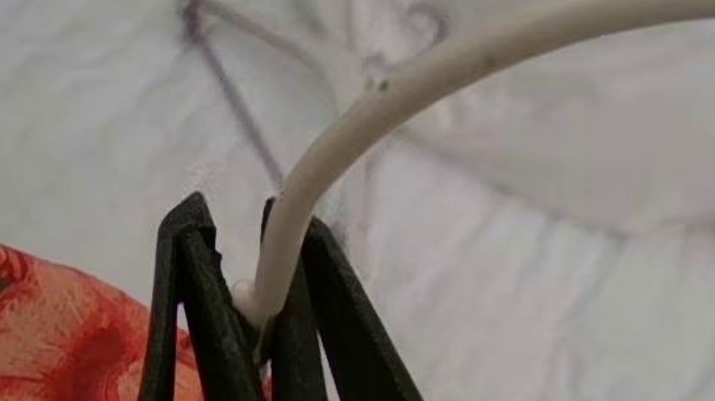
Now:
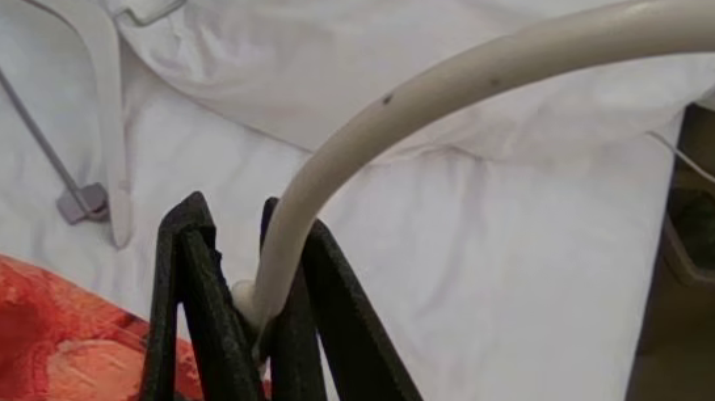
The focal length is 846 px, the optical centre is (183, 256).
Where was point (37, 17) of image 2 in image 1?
[282, 59]
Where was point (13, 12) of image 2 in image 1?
[260, 53]
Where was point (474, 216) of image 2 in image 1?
out of view
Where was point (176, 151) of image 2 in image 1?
[415, 201]
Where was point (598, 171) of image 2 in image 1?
out of view
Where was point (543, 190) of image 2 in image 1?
out of view
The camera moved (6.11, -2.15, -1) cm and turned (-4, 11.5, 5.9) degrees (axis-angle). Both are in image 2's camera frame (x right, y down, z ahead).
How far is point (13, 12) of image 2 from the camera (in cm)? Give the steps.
Match in image 1: (260, 53)
Lens distortion: small
With the camera's turn undone = (260, 53) rotated by (4, -11.5, -5.9) degrees = (65, -10)
Disparity in x = 65 - 13 = 52 px
Pixels from centre = 65 - 183 = -118 px
Depth = (focal length * move right - pixels from centre * move ahead) / disparity = (846 * 6.11 - (-118) * (-1)) / 52 = (5169.06 - 118) / 52 = 5051.06 / 52 = 97.1 cm
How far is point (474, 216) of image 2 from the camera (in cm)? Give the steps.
Match in image 1: out of view, so can't triangulate
Depth ≈ 94.1 cm
